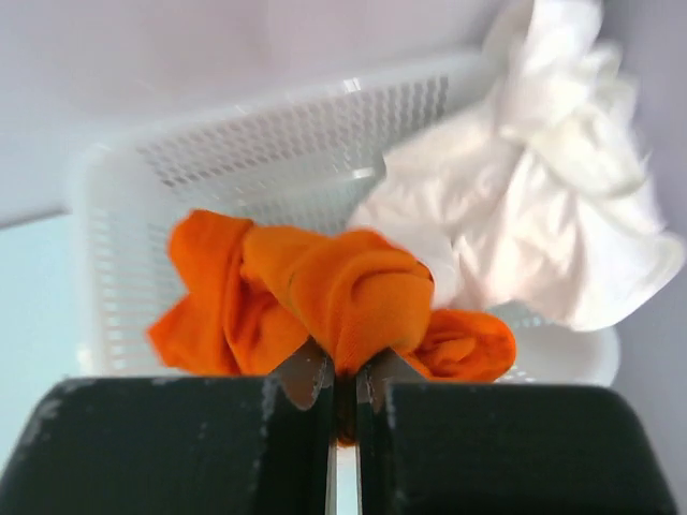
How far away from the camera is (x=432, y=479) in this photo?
0.111 ft

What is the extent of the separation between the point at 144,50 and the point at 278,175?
0.152 metres

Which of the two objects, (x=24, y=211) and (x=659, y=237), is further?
(x=24, y=211)

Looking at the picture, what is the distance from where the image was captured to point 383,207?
33.5 cm

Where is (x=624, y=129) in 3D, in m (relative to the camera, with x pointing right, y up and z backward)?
(0.161, 0.076, -0.242)

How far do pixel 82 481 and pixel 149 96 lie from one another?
29.7 cm

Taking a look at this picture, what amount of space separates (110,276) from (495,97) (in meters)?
0.297

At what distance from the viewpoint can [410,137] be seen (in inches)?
13.76

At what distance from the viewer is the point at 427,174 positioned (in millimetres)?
314

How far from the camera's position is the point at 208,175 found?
0.357 m

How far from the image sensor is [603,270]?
0.245 meters

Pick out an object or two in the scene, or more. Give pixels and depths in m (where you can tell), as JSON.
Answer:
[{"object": "orange t-shirt", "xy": [333, 284]}, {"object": "basket", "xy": [268, 140], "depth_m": 0.330}, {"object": "crumpled white t-shirt", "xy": [537, 215], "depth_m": 0.252}]

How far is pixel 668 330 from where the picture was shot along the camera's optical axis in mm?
293

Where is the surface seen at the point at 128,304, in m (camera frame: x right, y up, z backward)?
(-0.163, -0.033, -0.309)

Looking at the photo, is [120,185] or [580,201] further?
[120,185]

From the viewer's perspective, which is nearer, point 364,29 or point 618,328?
point 364,29

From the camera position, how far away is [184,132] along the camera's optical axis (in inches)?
11.66

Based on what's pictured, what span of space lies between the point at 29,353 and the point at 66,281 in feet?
0.236
